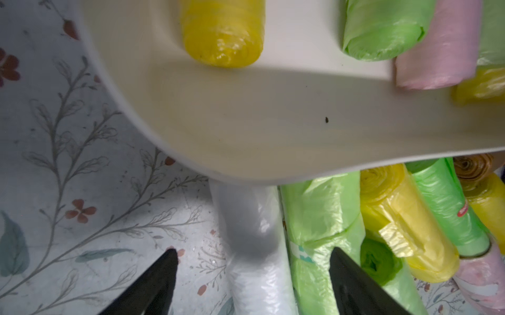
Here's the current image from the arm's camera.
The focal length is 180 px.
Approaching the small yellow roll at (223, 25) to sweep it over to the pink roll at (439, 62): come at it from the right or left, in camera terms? left
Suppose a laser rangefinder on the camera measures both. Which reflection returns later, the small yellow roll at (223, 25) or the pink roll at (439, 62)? the pink roll
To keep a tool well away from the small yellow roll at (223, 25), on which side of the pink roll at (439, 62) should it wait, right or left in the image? right
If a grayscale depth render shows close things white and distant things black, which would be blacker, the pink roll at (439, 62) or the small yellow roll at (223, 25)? the pink roll
